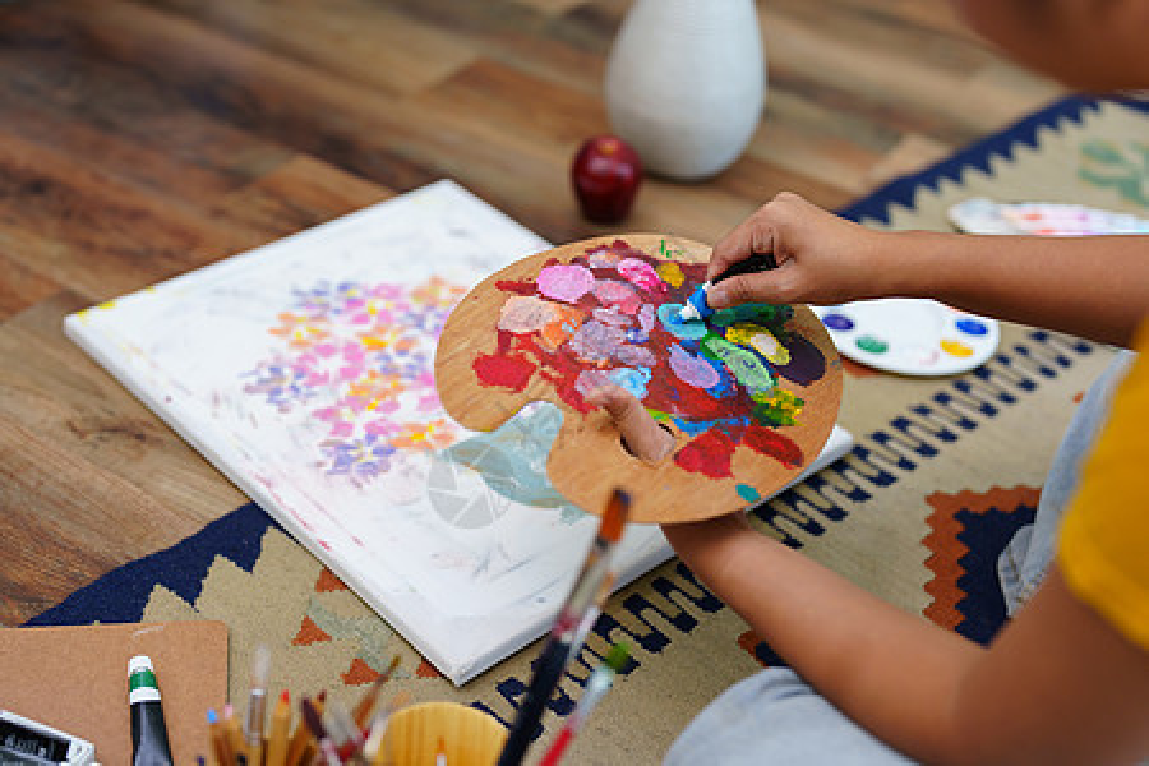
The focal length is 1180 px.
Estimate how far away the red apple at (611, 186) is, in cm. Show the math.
Edges: (606, 135), (606, 225)
Physical size parallel to the image plane ≈ 12.1 cm
Size in the image = 225 - 135 = 90 px
Depth = focal length · physical size / size in the image = 1180 · 12.1 / 90 = 158.6 cm
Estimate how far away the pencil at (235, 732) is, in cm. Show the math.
Edges: (228, 704), (245, 762)
Physical size parallel to the image plane ≈ 3.4 cm
Size in the image = √((245 - 228)² + (762 - 704)²) = 60 px
Depth = focal length · physical size / size in the image = 1180 · 3.4 / 60 = 66.9 cm
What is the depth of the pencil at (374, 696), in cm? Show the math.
Edges: (397, 655), (356, 725)
Physical size parallel to the image plane ≈ 4.6 cm
Size in the image = √((397 - 356)² + (725 - 655)²) = 81 px
Depth = focal length · physical size / size in the image = 1180 · 4.6 / 81 = 67.0 cm
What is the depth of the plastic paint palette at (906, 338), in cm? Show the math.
Edges: (827, 330), (1000, 330)
Physical size parallel to the image plane ≈ 21.5 cm
Size in the image = 1000 - 827 = 173 px
Depth = focal length · physical size / size in the image = 1180 · 21.5 / 173 = 146.6 cm
